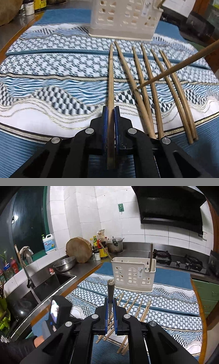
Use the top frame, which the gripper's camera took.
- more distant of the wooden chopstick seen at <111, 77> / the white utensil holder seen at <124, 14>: white utensil holder
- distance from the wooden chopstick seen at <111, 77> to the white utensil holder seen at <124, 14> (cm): 16.5
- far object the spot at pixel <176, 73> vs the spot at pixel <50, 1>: spot at pixel <50, 1>
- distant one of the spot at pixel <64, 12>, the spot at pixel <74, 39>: spot at pixel <64, 12>
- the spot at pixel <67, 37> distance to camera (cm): 23.6
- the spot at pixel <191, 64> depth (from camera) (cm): 27.1
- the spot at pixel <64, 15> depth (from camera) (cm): 33.8
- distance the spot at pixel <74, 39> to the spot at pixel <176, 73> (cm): 25.4
